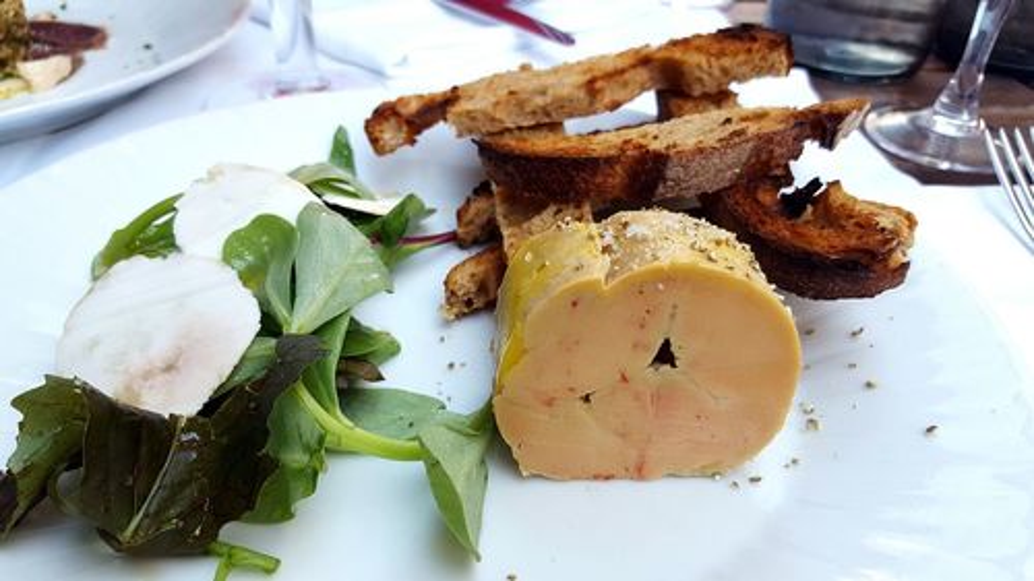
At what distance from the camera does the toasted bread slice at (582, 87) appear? about 37.3 centimetres
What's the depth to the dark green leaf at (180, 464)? about 25.5 centimetres
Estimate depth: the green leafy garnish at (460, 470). about 27.0 centimetres
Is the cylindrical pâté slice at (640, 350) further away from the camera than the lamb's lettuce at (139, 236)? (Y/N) N
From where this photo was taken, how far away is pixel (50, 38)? about 46.9 centimetres
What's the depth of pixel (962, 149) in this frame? about 45.9 centimetres
